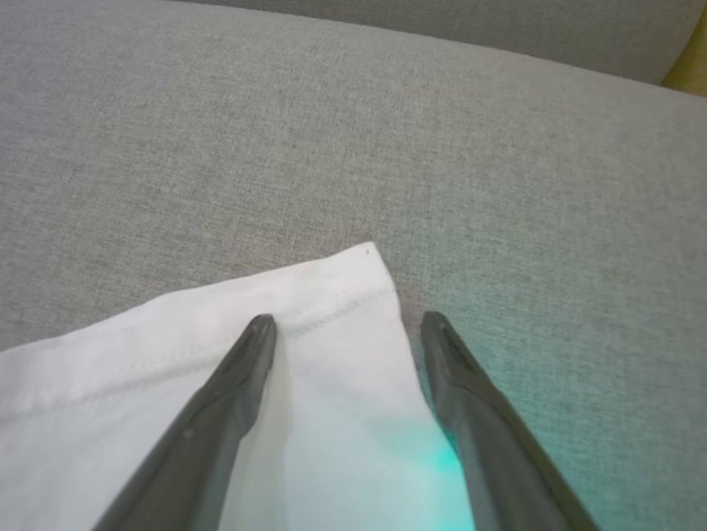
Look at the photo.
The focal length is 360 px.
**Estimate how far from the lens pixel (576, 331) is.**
11.4 centimetres

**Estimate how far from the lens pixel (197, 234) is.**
12.1 centimetres

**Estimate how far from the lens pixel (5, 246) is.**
11.3 centimetres

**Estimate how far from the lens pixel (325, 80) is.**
15.3 centimetres

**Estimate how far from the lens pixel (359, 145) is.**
14.0 centimetres

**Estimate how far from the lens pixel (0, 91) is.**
14.3 centimetres

